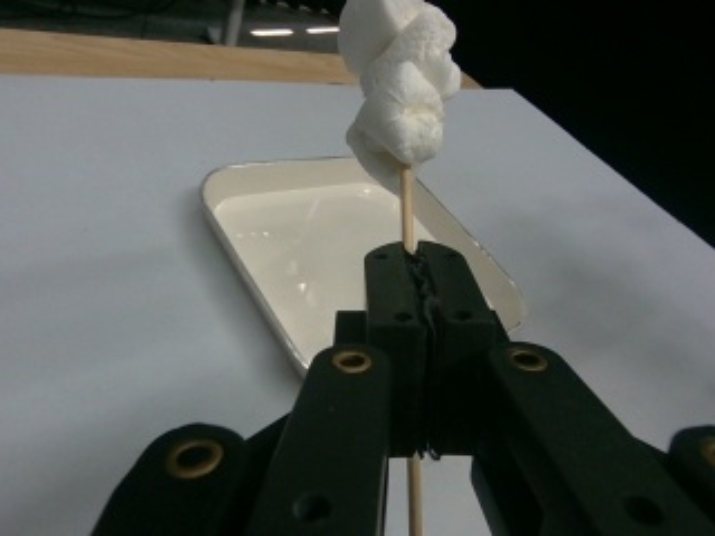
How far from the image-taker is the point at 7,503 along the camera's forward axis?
0.148 m

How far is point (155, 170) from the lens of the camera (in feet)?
0.891

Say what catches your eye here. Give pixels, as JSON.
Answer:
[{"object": "thin wooden skewer", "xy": [407, 224]}]

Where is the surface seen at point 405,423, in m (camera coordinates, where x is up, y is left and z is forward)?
(-0.025, -0.008, 0.079)

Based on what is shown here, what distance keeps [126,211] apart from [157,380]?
0.322 ft

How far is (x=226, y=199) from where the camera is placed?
0.271 m

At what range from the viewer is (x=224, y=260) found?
24.4 cm

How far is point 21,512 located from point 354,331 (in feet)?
0.436

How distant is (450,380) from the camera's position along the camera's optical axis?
0.079m

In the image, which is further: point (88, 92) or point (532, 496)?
point (88, 92)

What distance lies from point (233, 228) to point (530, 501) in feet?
0.729

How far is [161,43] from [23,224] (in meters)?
0.251

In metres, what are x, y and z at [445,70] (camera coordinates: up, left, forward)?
(0.040, -0.018, 0.097)

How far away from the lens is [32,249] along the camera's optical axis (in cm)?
21.1

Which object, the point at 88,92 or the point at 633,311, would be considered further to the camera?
the point at 633,311

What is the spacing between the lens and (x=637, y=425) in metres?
0.266

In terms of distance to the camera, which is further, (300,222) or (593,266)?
(593,266)

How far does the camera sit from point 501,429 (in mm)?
67
